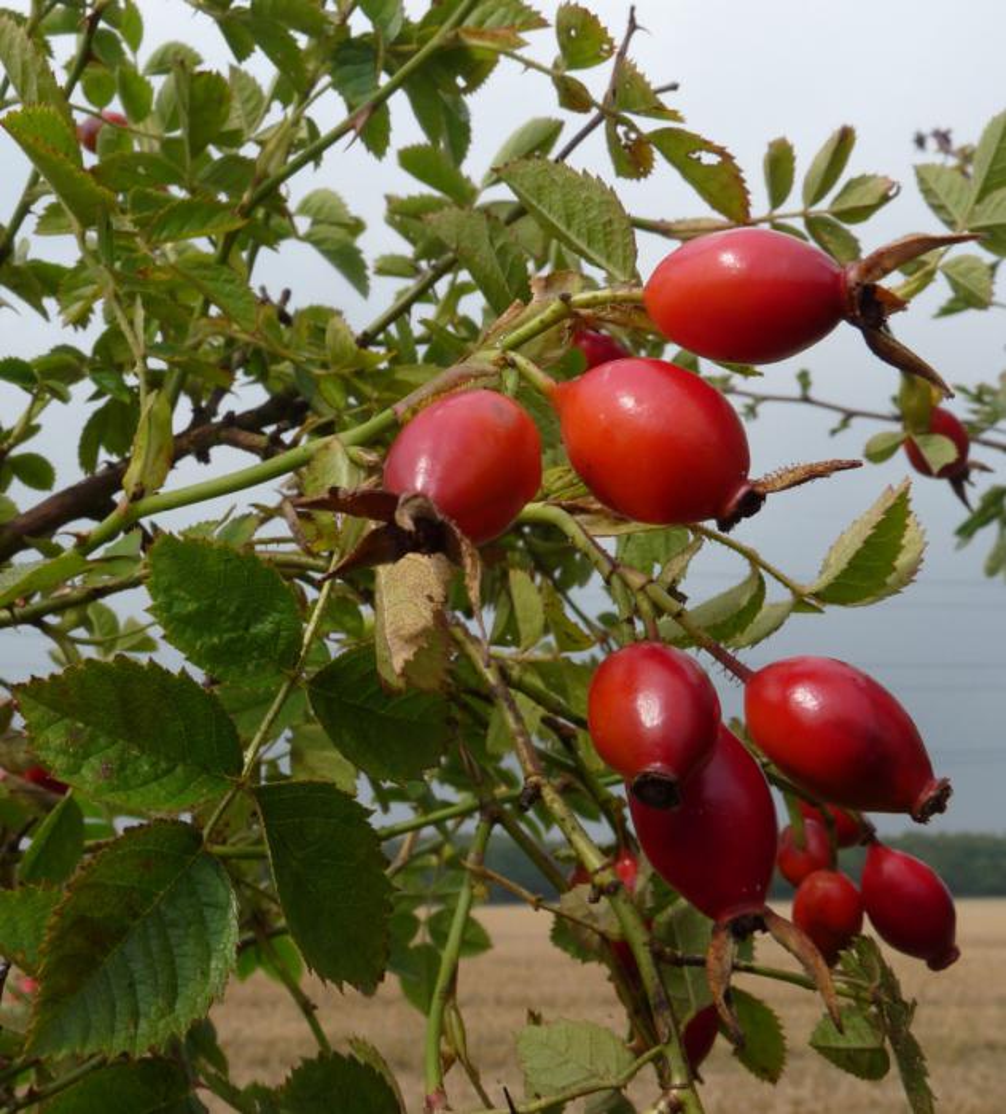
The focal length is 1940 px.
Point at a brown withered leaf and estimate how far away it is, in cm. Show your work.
Pixel: (413, 621)
Opposite edges: (411, 686), (414, 554)
Span in pixels = sqrt((414 - 411)^2 + (686 - 554)^2) = 132 px
True span ≈ 1.2 cm
Distance from the camera = focal length * true span / span in pixels = 1940 * 1.2 / 132 = 17.6 cm
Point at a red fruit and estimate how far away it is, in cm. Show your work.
Pixel: (747, 295)
Opposite edges: (645, 298), (846, 295)
Span in pixels = sqrt((846 - 645)^2 + (298 - 295)^2) = 201 px
True span ≈ 2.0 cm
Distance from the camera = focal length * true span / span in pixels = 1940 * 2.0 / 201 = 19.3 cm
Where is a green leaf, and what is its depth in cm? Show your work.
Pixel: (136, 946)
Opposite edges: (66, 1054), (201, 833)
Span in pixels = sqrt((201 - 66)^2 + (1054 - 833)^2) = 259 px
True span ≈ 2.6 cm
Distance from the camera = focal length * true span / span in pixels = 1940 * 2.6 / 259 = 19.5 cm
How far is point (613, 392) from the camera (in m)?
0.19
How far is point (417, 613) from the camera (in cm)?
17.9
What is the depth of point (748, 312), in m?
0.19
